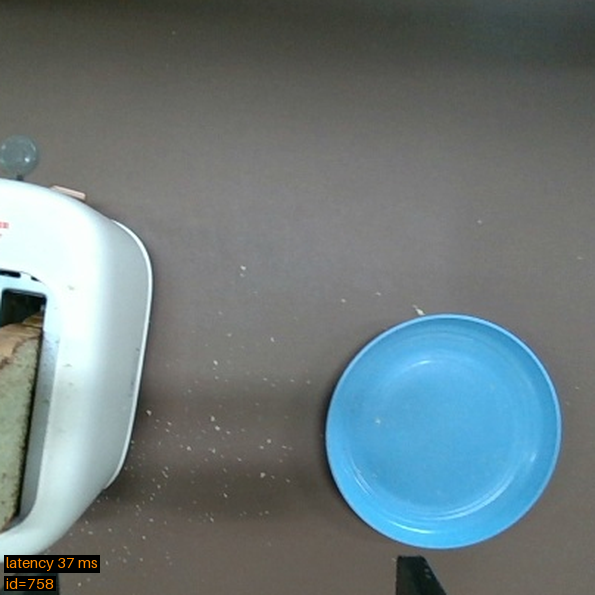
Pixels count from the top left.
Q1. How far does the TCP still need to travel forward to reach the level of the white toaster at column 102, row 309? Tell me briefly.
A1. The white toaster at column 102, row 309: 17.0 cm.

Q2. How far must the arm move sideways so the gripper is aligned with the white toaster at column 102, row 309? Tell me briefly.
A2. Best guess: 8.4 cm to the left.

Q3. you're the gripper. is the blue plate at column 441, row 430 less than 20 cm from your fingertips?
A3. No

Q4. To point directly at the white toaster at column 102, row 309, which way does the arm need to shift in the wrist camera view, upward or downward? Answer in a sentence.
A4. Go up to aim at the white toaster at column 102, row 309.

